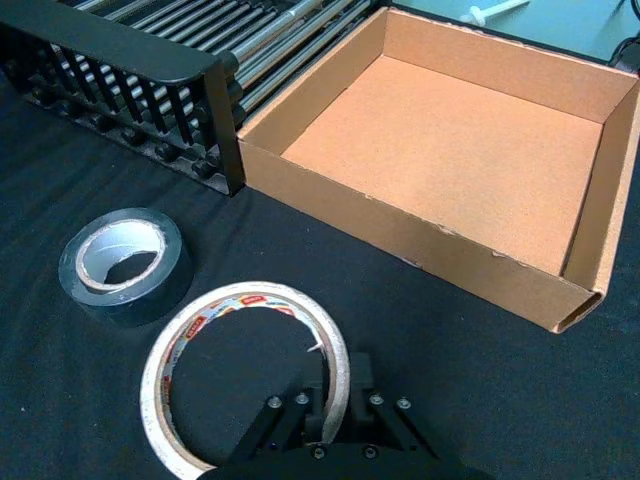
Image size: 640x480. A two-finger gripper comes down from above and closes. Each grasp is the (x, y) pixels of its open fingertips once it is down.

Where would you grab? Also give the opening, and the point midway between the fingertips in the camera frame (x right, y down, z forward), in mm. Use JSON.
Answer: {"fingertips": [[64, 315], [206, 262]], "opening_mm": 73, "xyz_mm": [-96, 22, 204]}

